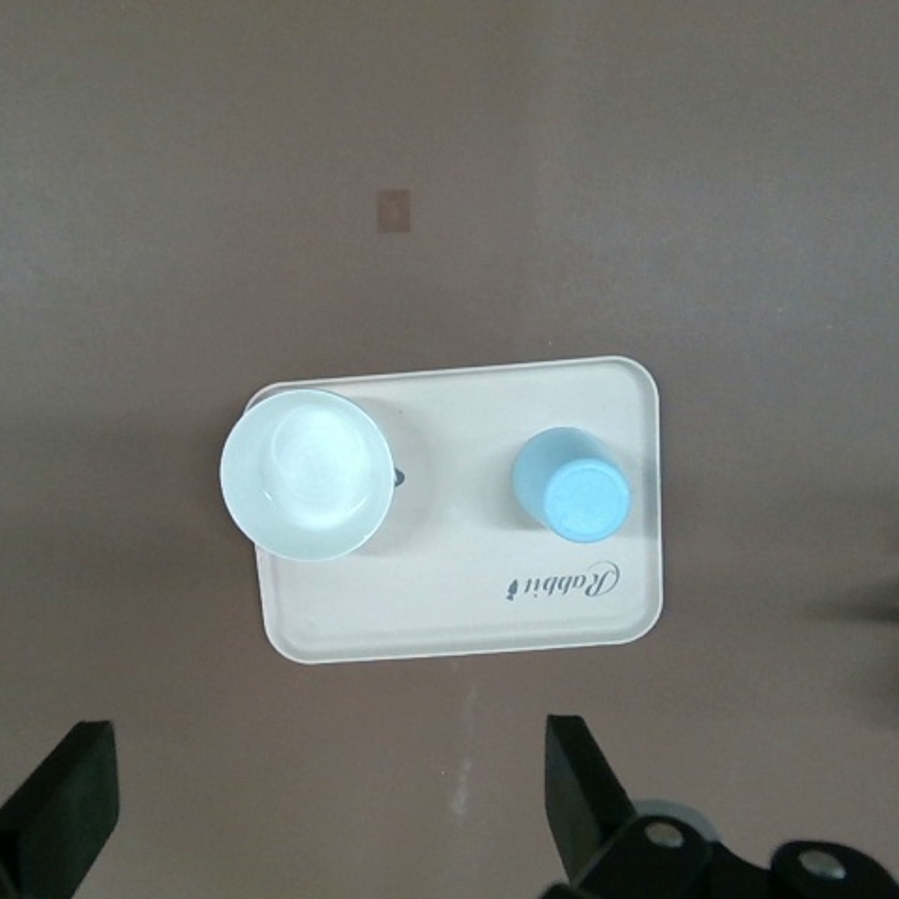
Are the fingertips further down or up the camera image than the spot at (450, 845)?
Up.
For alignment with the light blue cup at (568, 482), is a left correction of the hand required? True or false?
False.
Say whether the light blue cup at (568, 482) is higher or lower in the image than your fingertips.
Higher.
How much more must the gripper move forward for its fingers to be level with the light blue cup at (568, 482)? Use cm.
28.7 cm.
